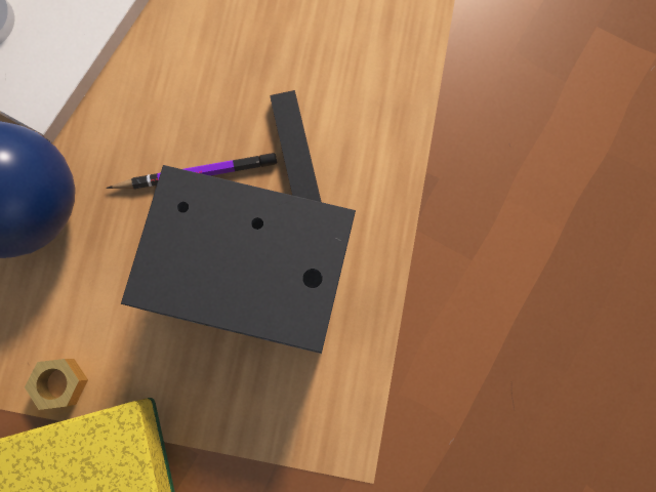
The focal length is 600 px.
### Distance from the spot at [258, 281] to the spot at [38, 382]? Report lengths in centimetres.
15 cm

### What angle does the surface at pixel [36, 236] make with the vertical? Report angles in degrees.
9°

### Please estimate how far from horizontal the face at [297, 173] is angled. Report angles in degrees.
0°

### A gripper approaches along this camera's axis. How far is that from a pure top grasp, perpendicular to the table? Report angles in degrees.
11°

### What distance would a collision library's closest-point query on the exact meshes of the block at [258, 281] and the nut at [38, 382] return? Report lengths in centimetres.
5 cm

